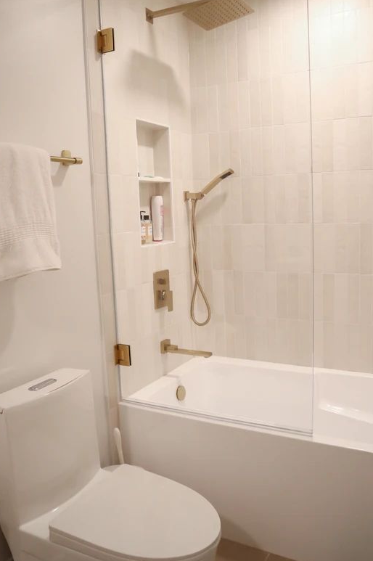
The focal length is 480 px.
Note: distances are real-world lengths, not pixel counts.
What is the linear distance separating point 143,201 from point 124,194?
24cm

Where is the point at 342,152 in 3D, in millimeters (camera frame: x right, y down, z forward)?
(808, -667, 2493)

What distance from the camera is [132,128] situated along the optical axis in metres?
2.32

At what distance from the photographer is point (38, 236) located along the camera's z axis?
1640 millimetres

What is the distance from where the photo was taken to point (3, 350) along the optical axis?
5.64 ft

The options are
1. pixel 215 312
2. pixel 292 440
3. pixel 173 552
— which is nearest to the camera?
pixel 173 552

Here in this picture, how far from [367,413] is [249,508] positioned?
0.84 meters

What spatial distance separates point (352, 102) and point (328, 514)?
6.29 feet

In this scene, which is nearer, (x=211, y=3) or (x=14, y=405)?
(x=14, y=405)

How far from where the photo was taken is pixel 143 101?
2.38 m

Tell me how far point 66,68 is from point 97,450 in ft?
5.05

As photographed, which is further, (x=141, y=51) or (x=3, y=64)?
(x=141, y=51)

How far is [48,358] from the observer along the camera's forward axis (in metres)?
1.92

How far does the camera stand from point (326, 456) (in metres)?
1.88

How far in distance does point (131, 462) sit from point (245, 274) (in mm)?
1170

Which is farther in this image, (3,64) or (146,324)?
(146,324)

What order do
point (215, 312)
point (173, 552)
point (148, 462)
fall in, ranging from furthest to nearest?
point (215, 312) → point (148, 462) → point (173, 552)

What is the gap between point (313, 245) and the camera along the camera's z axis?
2.62m

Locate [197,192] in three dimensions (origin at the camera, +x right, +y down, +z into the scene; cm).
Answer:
(6, -51, 277)

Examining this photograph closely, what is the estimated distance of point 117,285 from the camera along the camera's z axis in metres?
2.27

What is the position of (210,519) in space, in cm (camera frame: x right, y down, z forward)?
(8, 78, 161)

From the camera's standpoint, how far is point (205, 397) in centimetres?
264

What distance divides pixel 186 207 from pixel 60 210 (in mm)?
969
